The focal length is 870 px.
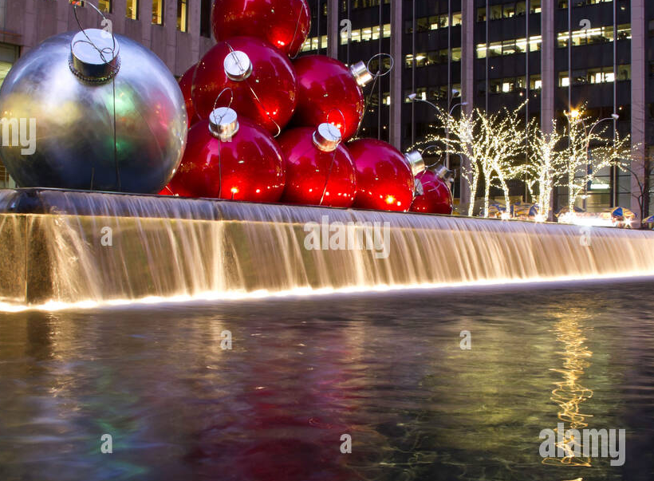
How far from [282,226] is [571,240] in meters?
7.31

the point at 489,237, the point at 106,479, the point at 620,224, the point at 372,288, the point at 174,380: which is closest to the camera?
the point at 106,479

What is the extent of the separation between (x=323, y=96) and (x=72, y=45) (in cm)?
426

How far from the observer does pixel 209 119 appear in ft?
34.4

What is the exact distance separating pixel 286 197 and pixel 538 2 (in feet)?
186

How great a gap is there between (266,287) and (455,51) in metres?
60.6

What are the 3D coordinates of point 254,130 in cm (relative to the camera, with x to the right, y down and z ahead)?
(-88, -135, 1076)

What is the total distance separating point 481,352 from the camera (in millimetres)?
4747

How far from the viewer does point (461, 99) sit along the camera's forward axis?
65.7 m

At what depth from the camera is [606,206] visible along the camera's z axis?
199ft

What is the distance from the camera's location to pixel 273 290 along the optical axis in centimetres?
938

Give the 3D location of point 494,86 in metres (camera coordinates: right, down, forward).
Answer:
(12.48, -11.42, 64.85)

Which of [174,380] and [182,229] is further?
[182,229]

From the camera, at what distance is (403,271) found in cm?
1114

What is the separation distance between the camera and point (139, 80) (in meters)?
8.85

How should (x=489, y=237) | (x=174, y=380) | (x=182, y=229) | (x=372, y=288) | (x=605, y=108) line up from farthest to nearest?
(x=605, y=108)
(x=489, y=237)
(x=372, y=288)
(x=182, y=229)
(x=174, y=380)

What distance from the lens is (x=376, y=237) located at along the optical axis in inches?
427

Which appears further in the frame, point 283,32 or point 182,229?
point 283,32

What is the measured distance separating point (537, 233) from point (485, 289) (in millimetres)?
4322

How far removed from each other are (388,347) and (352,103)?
794 cm

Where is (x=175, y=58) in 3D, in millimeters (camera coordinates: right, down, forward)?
(-5706, -6825, 33151)

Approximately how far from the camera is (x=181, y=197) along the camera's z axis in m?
9.01

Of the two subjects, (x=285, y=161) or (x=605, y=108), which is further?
(x=605, y=108)
